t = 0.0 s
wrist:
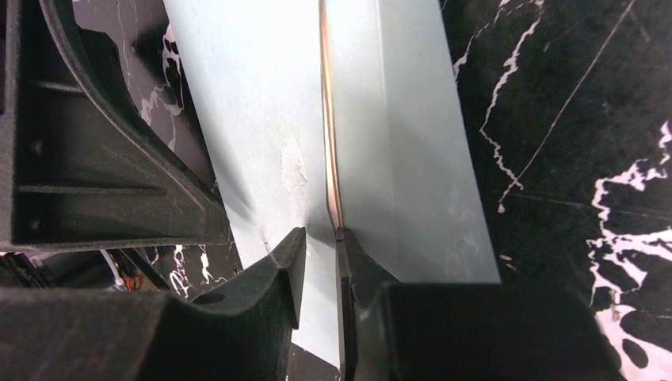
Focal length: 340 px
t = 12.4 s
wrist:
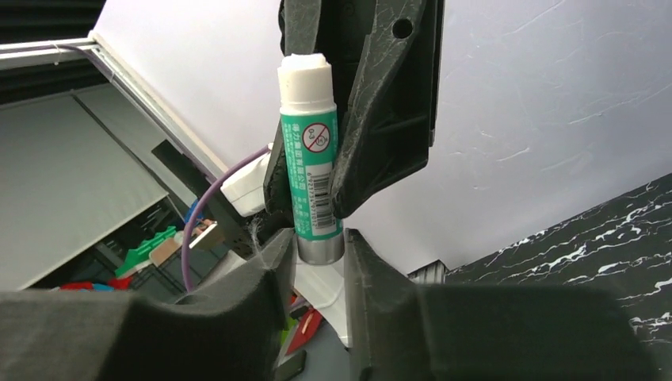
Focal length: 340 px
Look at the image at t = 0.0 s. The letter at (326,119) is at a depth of 132mm.
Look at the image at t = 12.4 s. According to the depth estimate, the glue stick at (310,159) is 116mm from the camera.
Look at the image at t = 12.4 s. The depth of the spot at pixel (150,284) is 2262mm.
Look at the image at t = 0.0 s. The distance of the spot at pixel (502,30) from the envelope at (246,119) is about 112mm.
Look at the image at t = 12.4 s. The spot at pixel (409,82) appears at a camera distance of 162mm.
